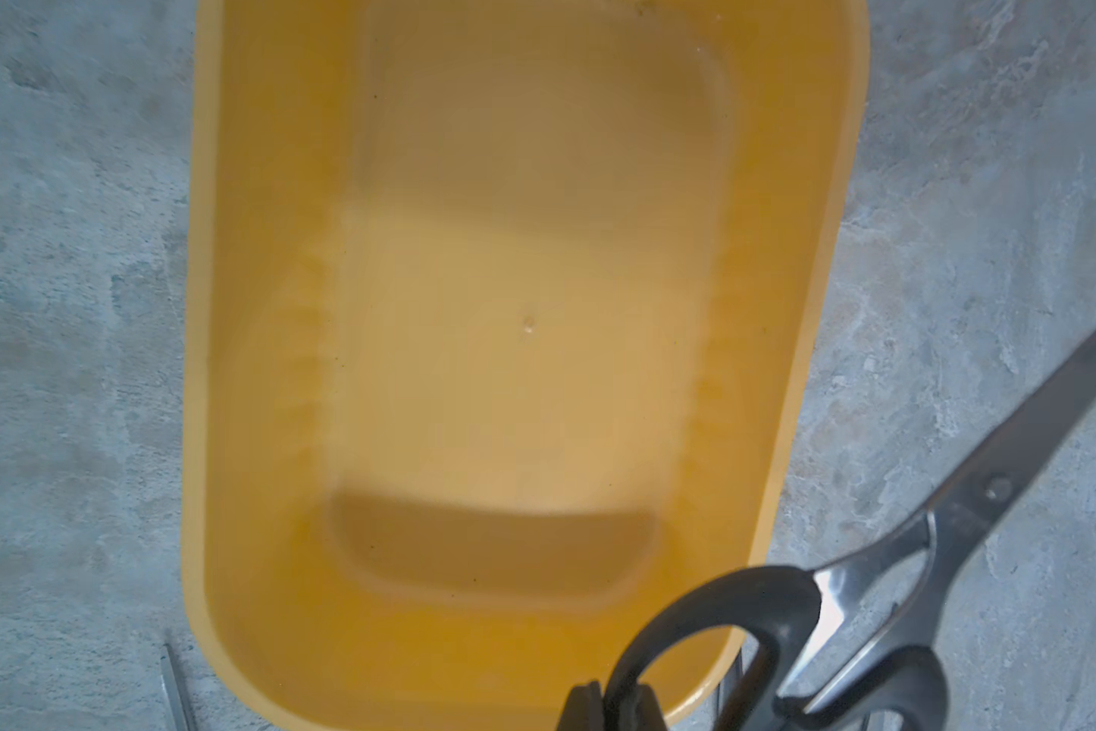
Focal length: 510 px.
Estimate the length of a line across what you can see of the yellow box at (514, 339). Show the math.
Real span ≈ 16.1 cm
Opposite edges: (187, 331), (810, 348)
Span in pixels = √((810 − 187)² + (348 − 331)²) = 623 px
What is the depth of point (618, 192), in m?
0.19
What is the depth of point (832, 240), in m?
0.14
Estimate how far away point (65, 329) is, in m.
0.17
